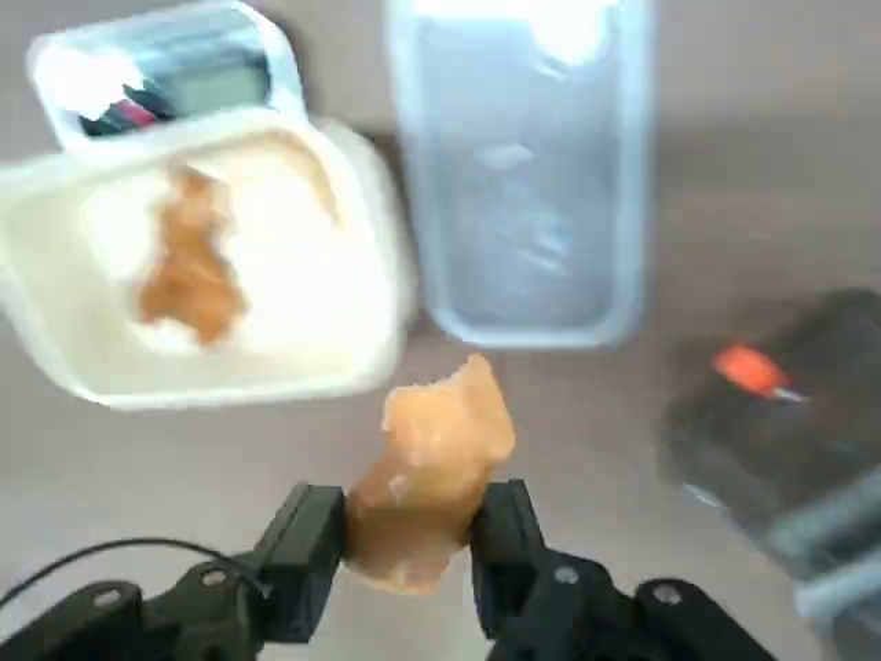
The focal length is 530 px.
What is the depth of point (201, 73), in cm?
26.8
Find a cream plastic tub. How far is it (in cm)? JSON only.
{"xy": [332, 289], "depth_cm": 28.1}
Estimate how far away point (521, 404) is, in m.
0.330
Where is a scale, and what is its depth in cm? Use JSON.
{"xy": [114, 79], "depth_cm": 28.0}
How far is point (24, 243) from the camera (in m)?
0.265
